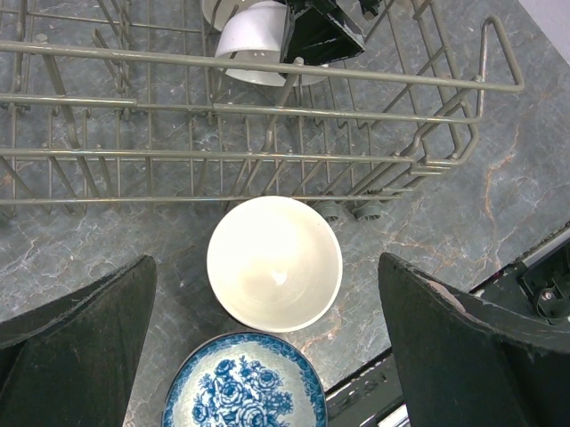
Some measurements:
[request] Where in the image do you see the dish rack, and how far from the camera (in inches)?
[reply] (65, 50), 7 inches
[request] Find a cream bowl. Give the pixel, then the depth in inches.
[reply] (274, 262), 15 inches
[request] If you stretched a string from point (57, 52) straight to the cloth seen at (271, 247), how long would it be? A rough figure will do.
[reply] Not visible
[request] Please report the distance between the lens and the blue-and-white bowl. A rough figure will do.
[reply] 12 inches
